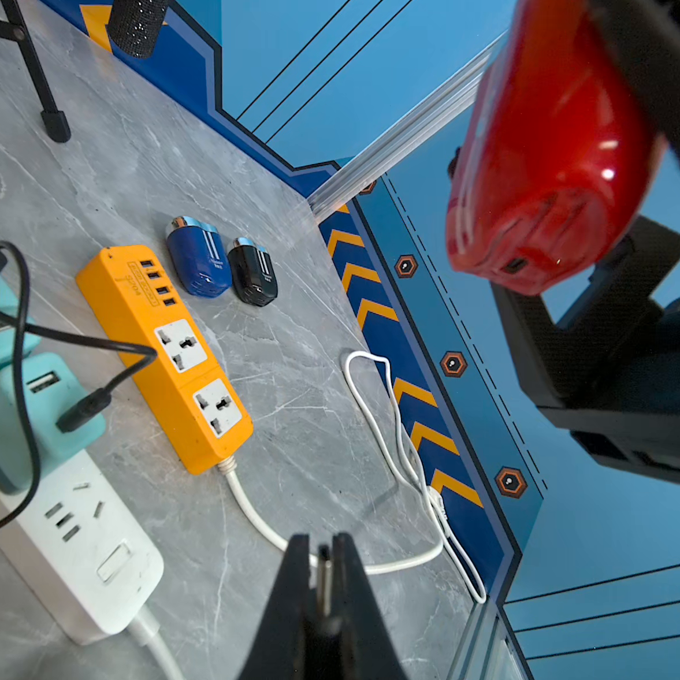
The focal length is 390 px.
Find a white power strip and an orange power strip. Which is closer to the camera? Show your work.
White power strip: at (81, 534), depth: about 18.4 cm
Orange power strip: at (169, 353), depth: about 26.8 cm
Depths: 18.4 < 26.8
Answer: white power strip
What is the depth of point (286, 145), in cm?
70.6
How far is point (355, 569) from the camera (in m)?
0.081
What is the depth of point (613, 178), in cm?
6.7
